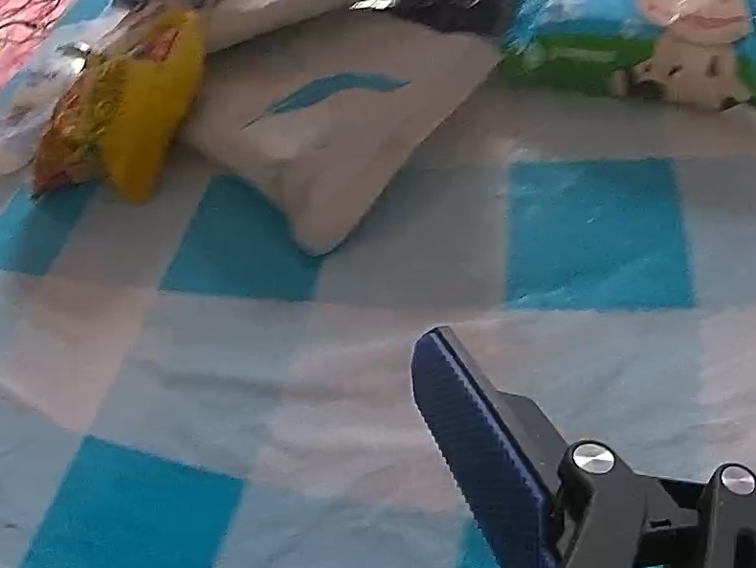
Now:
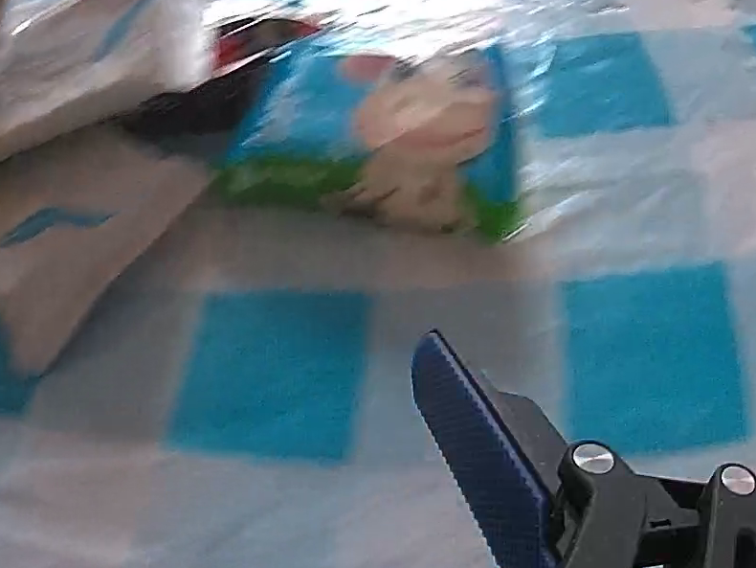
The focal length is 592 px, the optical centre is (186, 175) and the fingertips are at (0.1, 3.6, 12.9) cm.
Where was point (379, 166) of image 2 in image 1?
[666, 43]
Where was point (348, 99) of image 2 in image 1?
out of view
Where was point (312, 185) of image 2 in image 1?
[604, 62]
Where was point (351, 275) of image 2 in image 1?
[643, 146]
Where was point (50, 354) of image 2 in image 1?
[349, 224]
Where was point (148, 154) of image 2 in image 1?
[432, 32]
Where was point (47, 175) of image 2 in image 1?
[310, 53]
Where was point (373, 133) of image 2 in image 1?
[662, 13]
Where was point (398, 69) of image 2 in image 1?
out of view
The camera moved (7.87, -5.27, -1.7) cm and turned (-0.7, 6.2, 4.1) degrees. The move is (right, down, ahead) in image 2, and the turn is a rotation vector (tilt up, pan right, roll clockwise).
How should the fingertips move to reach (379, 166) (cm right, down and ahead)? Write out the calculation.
Same point in image 1: (666, 43)
Lens distortion: too large to triangulate
Depth ~ 17.3 cm
Right of the camera ~ 5.9 cm
Down from the camera ~ -0.3 cm
From the fingertips = (right, down, depth) - fingertips = (5.9, -0.3, 17.3) - (0.1, 3.6, 12.9) = (5.8, -3.9, 4.4) cm
Between the fingers? no
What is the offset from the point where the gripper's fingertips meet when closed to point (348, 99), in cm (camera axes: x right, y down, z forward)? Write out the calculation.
Same point in image 1: out of view, so can't triangulate
Depth ~ 18.8 cm
Right of the camera ~ 5.3 cm
Down from the camera ~ -2.5 cm
From the fingertips = (right, down, depth) - fingertips = (5.3, -2.5, 18.8) - (0.1, 3.6, 12.9) = (5.2, -6.1, 5.9) cm
Between the fingers? no
